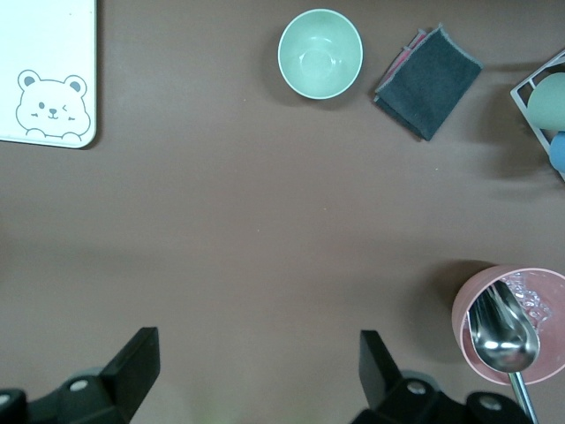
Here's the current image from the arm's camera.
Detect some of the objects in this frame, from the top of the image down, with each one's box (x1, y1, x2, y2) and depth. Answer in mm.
- white bear cutting board: [0, 0, 96, 148]; 518 mm
- mint green bowl: [278, 9, 363, 100]; 509 mm
- dark green cloth: [374, 26, 483, 140]; 517 mm
- white rack: [510, 50, 565, 155]; 532 mm
- pink cup: [452, 265, 565, 385]; 544 mm
- metal spoon: [469, 281, 539, 424]; 539 mm

